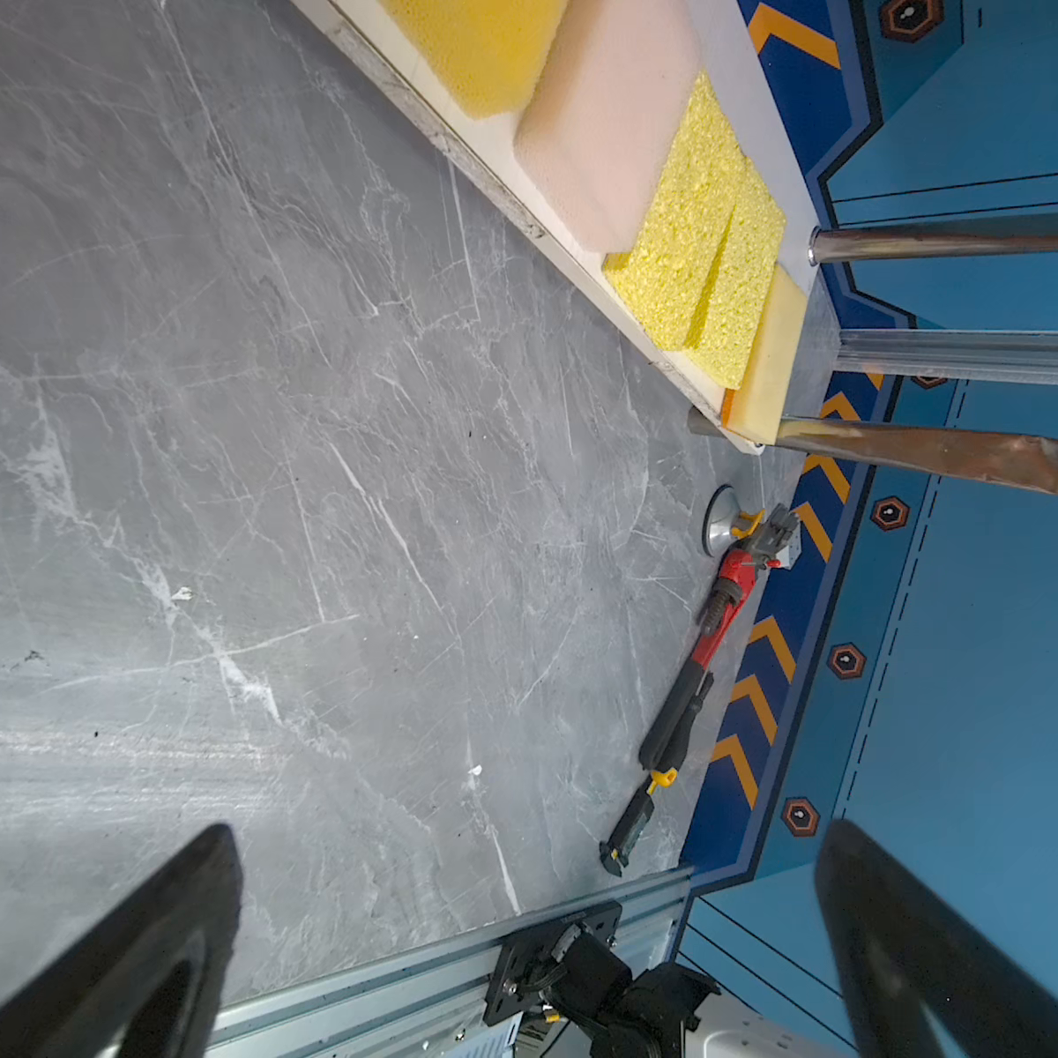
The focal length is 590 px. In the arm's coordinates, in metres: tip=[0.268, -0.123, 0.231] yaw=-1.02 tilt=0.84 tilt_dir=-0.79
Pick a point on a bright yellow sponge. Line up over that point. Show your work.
Bright yellow sponge: pixel (660, 277)
Where the gripper would land: (115, 540)
Offset right in the picture ≈ 0.259 m
Offset up in the picture ≈ 0.100 m
Picture right, in the arm's axes = (cos(yaw), sin(yaw)) = (cos(-1.02), sin(-1.02)) = (0.523, -0.852)
Picture up, in the arm's axes = (-sin(yaw), cos(yaw)) = (0.852, 0.523)
Move = offset right × picture right + offset up × picture up = 0.259 × (0.523, -0.852) + 0.100 × (0.852, 0.523) = (0.221, -0.168) m
New position = tip + move = (0.268, -0.123) + (0.221, -0.168) = (0.489, -0.291) m
Distance to move = √(0.221² + (-0.168)²) = 0.278 m
Lined up to begin with (within 0.02 m)? 0.278 ≥ 0.02, so no
